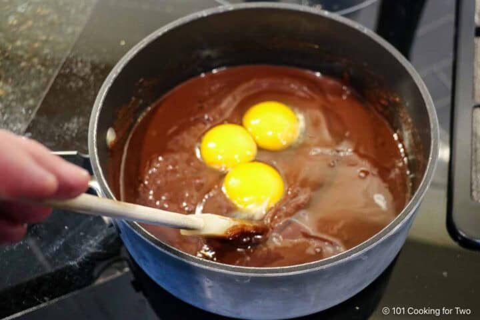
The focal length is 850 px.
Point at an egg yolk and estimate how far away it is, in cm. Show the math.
Position in the image: (253, 187)
Edge pixels: (223, 181), (283, 193)
Apparent size = √((283 − 223)² + (193 − 181)²) = 61 px
Actual size ≈ 4.1 cm
Depth = focal length × actual size / apparent size = 850 × 4.1 / 61 = 57.1 cm
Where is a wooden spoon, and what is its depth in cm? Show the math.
Position in the image: (163, 217)
Edge pixels: (43, 201), (267, 231)
Apparent size = √((267 − 43)² + (231 − 201)²) = 226 px
Actual size ≈ 12.2 cm
Depth = focal length × actual size / apparent size = 850 × 12.2 / 226 = 45.9 cm
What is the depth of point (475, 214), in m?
0.551
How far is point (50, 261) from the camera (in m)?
0.555
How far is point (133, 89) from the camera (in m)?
0.603
